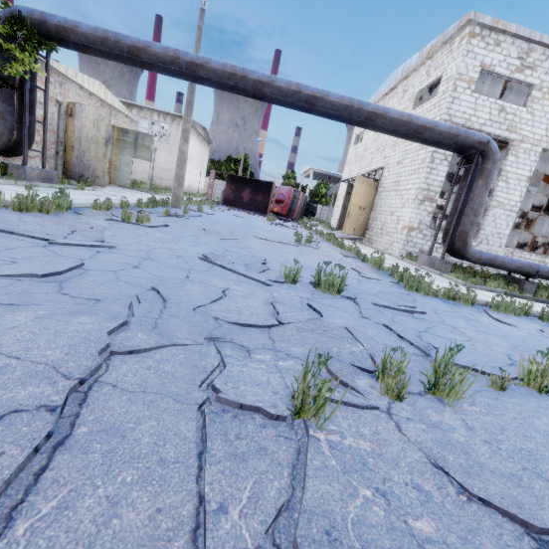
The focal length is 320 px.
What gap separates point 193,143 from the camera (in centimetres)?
4003

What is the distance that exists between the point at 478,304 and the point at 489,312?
4.07 feet

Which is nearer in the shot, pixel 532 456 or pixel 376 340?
pixel 532 456

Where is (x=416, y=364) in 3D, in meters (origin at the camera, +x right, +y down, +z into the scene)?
(1.39, 0.89, 3.04)

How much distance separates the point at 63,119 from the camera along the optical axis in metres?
17.0

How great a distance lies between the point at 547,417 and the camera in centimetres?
248

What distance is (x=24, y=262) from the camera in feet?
11.9

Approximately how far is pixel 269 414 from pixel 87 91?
2270 cm

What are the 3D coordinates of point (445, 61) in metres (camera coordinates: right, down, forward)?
(8.79, -10.91, 16.58)

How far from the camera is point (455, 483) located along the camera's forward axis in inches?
63.9

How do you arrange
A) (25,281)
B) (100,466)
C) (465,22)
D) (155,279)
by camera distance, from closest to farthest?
(100,466), (25,281), (155,279), (465,22)

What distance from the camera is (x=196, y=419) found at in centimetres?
172

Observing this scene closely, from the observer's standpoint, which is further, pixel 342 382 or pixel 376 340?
pixel 376 340

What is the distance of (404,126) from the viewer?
1151cm

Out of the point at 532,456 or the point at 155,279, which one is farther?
the point at 155,279

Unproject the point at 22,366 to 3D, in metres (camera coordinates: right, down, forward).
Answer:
(-1.39, 0.51, 1.78)

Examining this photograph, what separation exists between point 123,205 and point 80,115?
1002cm

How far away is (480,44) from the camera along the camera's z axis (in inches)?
590

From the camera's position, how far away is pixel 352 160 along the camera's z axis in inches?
1223

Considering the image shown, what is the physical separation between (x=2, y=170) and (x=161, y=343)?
552 inches

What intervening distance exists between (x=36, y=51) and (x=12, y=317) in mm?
13137

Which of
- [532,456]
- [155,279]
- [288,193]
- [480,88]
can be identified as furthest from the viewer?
[288,193]

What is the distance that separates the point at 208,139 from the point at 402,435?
5175cm
